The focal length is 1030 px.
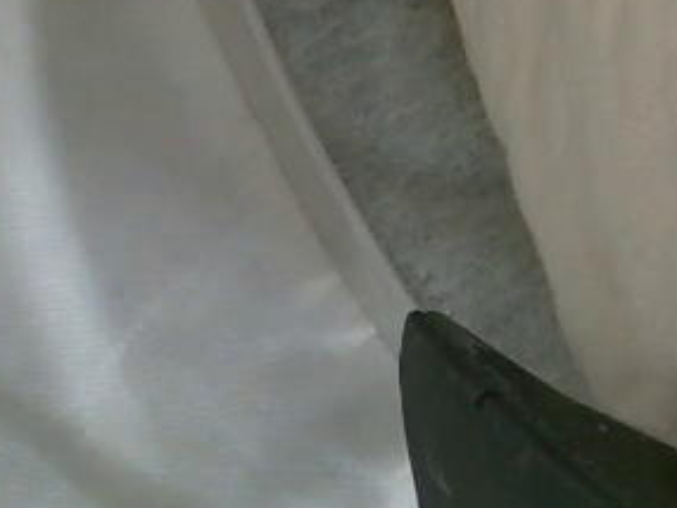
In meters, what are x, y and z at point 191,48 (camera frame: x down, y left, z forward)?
(-0.027, 0.019, 0.133)

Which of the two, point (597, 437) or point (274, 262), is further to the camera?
point (274, 262)

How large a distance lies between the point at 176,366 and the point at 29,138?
0.039 meters

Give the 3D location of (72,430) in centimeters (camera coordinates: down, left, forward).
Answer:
(2.6, 3.9, 14.7)

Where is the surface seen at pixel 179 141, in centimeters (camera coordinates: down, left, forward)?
(-1.5, 2.2, 13.6)

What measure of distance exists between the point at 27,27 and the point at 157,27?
0.017 meters

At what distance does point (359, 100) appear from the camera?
0.457 feet

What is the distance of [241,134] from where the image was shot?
0.138 metres

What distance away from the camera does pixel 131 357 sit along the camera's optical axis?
14.4 cm

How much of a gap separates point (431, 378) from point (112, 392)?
0.150ft

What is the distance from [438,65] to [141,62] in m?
0.040

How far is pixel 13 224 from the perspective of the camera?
13.4cm

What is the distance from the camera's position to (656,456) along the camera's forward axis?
0.317 ft

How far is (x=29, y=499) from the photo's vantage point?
0.152 m

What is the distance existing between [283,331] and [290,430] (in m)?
0.016

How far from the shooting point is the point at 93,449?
15.0 cm

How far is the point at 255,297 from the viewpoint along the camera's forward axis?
14.4cm

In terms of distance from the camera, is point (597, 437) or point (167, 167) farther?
point (167, 167)

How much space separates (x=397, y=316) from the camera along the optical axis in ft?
0.490
